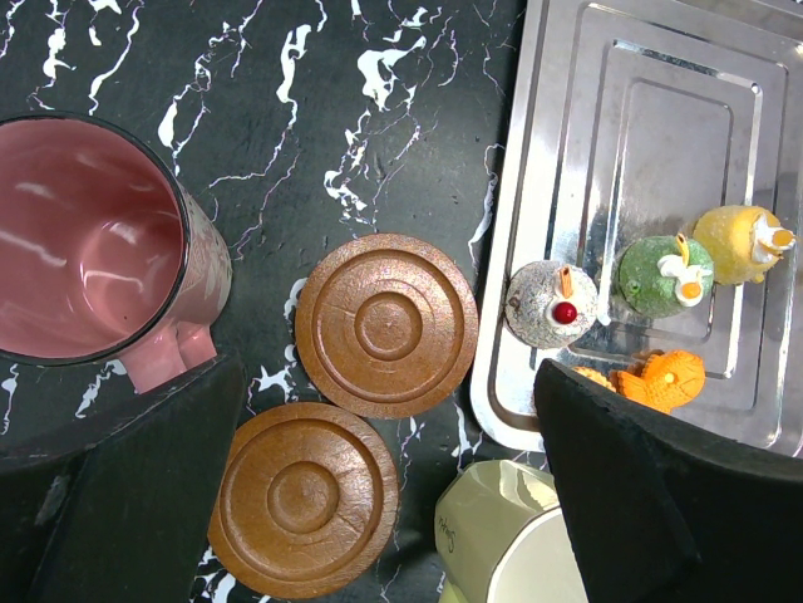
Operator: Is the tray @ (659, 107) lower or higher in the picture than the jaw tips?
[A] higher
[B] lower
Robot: [A] higher
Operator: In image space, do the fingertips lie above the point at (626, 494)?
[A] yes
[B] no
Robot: [A] yes
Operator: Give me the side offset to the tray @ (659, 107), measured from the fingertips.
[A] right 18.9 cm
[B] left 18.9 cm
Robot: [A] right 18.9 cm
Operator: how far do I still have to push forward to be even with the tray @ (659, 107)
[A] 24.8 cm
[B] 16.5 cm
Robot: [A] 24.8 cm
